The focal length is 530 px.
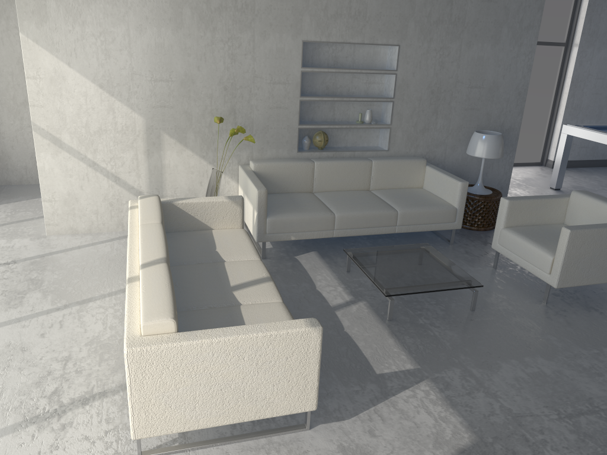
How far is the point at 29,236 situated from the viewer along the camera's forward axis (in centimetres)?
449

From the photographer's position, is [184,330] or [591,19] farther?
[591,19]

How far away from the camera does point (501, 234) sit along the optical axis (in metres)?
4.16

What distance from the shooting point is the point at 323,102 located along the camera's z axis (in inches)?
198

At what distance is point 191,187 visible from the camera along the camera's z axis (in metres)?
4.73

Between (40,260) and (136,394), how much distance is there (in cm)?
242

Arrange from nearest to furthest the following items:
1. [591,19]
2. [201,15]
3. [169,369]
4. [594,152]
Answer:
[169,369]
[201,15]
[591,19]
[594,152]

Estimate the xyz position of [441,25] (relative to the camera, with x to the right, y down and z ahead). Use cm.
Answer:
(128, -187, 487)

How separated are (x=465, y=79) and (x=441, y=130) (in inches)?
20.8

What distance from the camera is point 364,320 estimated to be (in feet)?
11.3

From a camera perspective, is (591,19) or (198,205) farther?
(591,19)

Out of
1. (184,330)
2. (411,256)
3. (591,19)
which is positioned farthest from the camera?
(591,19)

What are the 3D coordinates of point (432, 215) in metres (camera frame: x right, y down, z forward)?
(1.12, -0.10, 4.56)

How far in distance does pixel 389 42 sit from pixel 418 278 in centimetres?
233

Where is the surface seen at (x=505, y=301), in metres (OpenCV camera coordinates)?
(1.46, 0.53, 3.79)

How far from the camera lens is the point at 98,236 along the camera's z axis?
4.55 metres

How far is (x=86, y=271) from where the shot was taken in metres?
3.91

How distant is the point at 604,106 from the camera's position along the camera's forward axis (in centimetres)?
775

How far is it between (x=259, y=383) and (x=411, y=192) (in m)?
3.10

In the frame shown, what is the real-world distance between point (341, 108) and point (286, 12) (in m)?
1.07

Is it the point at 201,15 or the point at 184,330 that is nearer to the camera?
the point at 184,330

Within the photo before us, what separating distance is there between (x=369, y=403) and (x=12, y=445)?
65.0 inches

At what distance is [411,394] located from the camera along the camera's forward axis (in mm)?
2750
